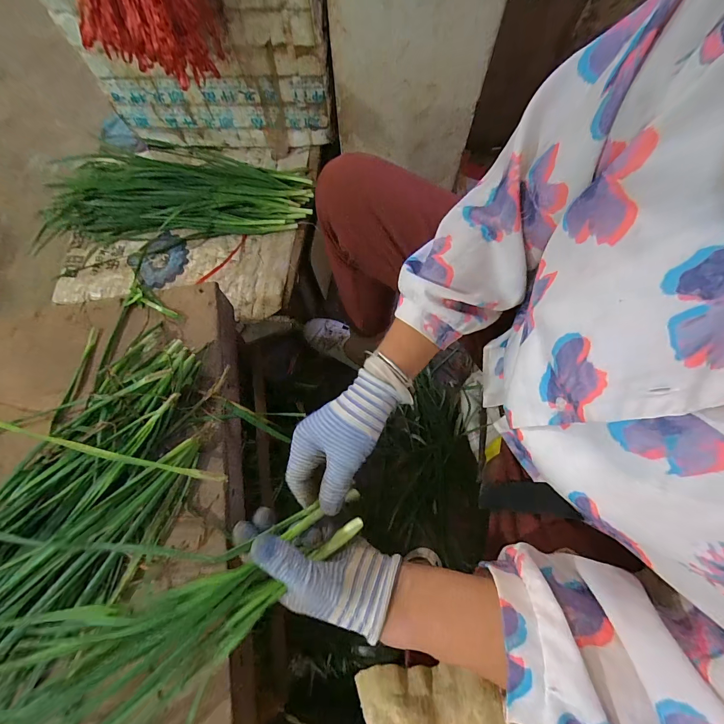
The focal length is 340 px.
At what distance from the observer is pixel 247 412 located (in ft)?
1.421

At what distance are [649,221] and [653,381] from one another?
0.283 ft

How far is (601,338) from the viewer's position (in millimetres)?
209

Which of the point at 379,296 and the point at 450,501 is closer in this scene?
the point at 379,296

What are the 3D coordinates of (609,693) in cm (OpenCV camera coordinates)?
(16.5, 22.2, 23.0)

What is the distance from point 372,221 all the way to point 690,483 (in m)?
0.397

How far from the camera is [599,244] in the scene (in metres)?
0.217

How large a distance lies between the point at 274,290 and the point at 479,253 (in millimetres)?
386

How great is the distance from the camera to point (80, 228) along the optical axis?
0.663 m

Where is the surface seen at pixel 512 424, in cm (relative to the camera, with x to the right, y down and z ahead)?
(13.4, 5.5, 30.5)

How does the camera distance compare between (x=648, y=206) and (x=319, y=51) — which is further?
(x=319, y=51)

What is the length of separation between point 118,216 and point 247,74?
0.353 m

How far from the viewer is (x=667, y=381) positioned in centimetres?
16.9

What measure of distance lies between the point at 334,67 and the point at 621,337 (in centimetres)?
69.1

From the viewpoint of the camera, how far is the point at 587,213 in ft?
0.718

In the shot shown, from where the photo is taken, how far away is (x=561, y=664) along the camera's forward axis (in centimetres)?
23.4

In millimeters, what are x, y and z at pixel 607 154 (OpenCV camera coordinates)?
(156, -131, 218)

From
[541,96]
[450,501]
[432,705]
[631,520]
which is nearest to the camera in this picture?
[631,520]

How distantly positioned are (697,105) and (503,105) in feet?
3.075

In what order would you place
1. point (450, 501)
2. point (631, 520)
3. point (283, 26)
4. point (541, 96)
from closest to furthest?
point (631, 520)
point (541, 96)
point (283, 26)
point (450, 501)

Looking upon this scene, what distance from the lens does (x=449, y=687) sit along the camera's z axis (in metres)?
0.295

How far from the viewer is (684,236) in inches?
6.78

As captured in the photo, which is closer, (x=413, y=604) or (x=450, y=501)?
(x=413, y=604)
